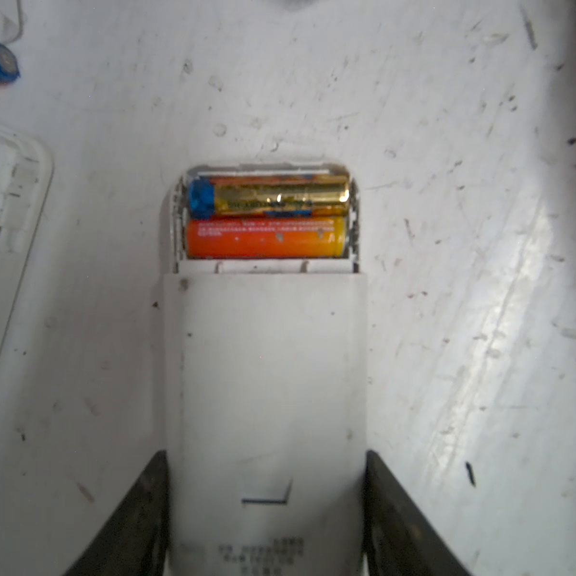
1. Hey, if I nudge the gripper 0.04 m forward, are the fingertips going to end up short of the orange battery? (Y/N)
N
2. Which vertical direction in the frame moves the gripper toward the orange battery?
up
